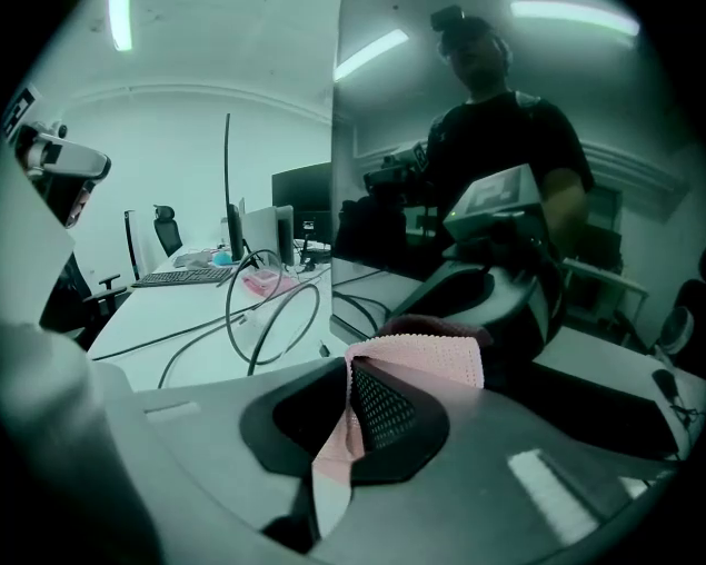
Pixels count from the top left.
1. Depth reading at the spot at pixel (282, 345)?
(A) 0.14 m (B) 0.27 m (C) 0.07 m
B
2. What's the z-distance of the spot at pixel (214, 185) from the camera?
(A) 1.77 m (B) 5.15 m (C) 8.79 m (D) 3.02 m
A
3. How far apart, point to point, are the spot at pixel (239, 189) and the spot at pixel (201, 319)?
(A) 1.70 m (B) 2.66 m
B
4. What depth would a depth sensor at the camera report for the spot at pixel (234, 321)?
(A) 0.31 m (B) 0.48 m (C) 0.75 m (D) 0.20 m
A
5. What's nearer the camera in this picture, the spot at pixel (220, 151) or the spot at pixel (201, 319)?
(A) the spot at pixel (220, 151) (B) the spot at pixel (201, 319)
B
6. Report the depth value at the spot at pixel (321, 141).
(A) 1.77 m (B) 2.57 m (C) 0.85 m (D) 1.23 m
B
7. I need the actual distance from the spot at pixel (234, 321) to the spot at pixel (282, 345), not the on-screen one.
(A) 0.14 m (B) 0.25 m
A
8. Let me know the depth of the spot at pixel (239, 189).
(A) 6.95 m (B) 2.03 m (C) 12.86 m (D) 3.76 m
B
